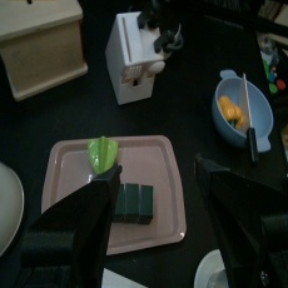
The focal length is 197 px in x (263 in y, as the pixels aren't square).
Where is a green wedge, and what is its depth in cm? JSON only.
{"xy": [104, 155], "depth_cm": 30.8}
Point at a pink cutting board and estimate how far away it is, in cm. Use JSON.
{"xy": [163, 165], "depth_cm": 35.4}
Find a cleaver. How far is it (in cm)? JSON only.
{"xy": [247, 105], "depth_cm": 37.8}
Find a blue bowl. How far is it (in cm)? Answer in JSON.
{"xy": [261, 111], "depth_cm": 40.9}
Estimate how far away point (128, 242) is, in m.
0.29
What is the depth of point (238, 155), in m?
0.40
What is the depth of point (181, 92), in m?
0.44
